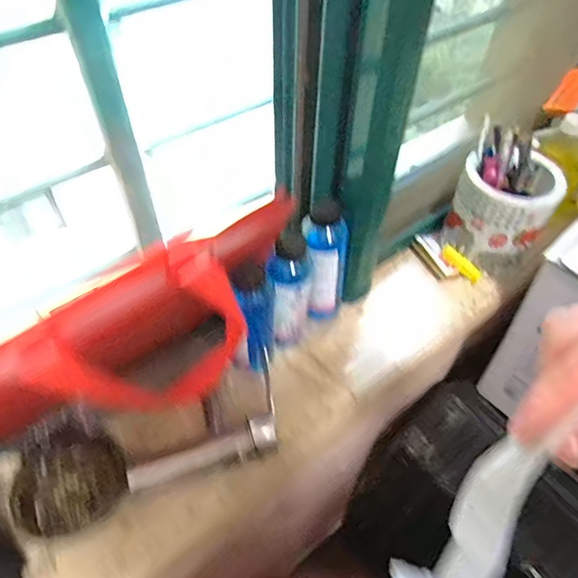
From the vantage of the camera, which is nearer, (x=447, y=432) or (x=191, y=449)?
(x=191, y=449)

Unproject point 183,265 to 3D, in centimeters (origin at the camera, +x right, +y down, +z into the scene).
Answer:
(-7.5, -1.7, 33.1)

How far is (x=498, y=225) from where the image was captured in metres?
0.547

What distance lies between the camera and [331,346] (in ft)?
1.771

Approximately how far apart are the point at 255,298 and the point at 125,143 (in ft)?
0.575

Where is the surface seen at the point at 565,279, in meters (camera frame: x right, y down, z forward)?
(0.296, -0.010, 0.500)

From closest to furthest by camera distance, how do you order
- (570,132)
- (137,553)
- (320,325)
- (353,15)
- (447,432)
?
1. (353,15)
2. (137,553)
3. (320,325)
4. (570,132)
5. (447,432)

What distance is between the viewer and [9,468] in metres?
0.406

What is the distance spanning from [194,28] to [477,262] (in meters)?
0.463

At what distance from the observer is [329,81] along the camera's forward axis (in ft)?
1.275

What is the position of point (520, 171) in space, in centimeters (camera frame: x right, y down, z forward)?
(25.7, -13.0, 51.8)

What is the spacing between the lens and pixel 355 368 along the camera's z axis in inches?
20.73

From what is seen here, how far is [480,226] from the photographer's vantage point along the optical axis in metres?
0.560

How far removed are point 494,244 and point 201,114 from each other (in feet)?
1.420

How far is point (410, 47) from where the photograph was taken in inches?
14.22

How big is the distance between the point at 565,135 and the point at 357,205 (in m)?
0.364

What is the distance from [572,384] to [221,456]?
12.71 inches

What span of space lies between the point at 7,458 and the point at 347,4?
467mm

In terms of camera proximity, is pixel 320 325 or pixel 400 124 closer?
pixel 400 124

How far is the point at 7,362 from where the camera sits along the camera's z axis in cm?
27.9

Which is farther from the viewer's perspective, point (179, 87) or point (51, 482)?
point (179, 87)

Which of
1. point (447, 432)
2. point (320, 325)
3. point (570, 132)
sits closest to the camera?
point (320, 325)

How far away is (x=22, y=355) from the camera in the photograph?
283mm
